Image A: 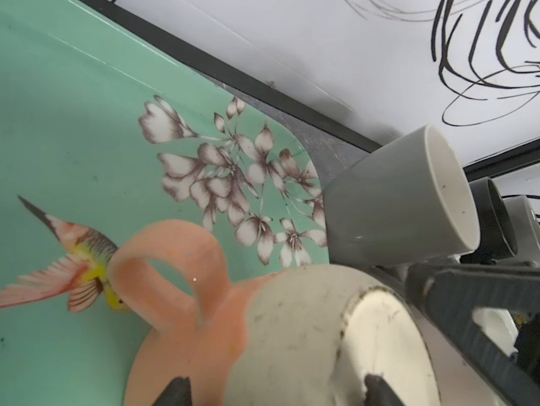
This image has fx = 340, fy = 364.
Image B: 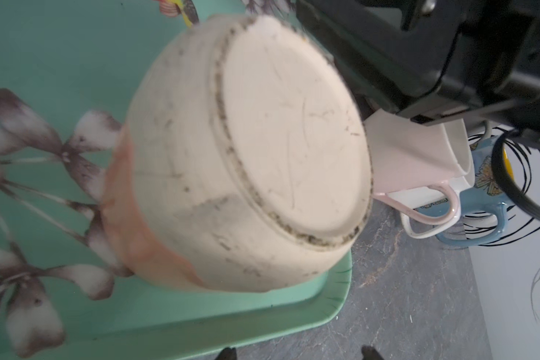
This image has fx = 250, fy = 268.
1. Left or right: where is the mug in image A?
Right
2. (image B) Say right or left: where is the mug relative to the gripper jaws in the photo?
Right
